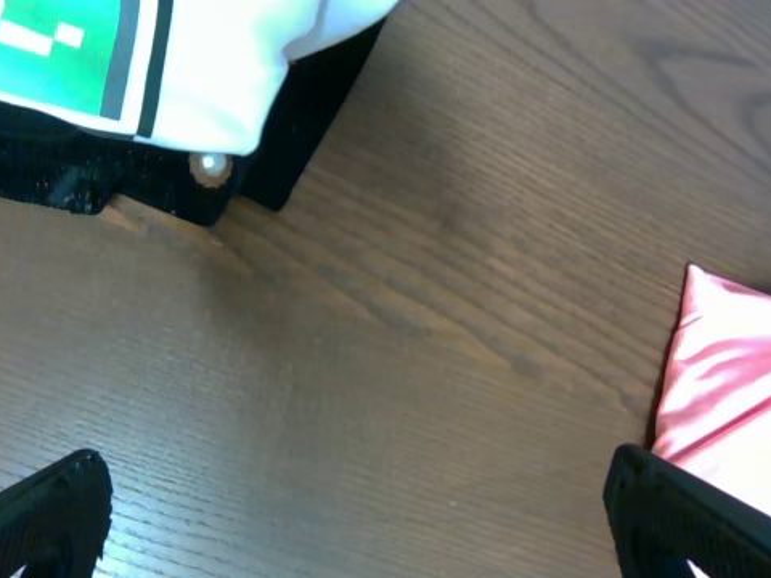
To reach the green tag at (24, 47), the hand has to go left.
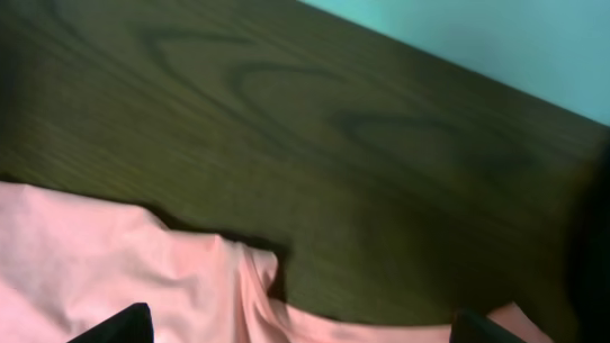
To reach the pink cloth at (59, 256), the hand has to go left.
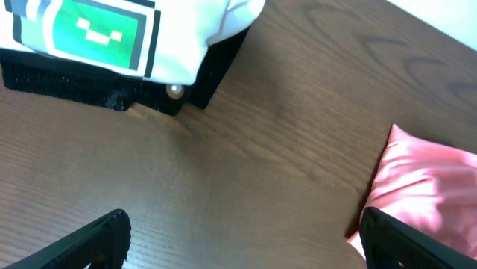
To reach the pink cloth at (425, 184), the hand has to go right.
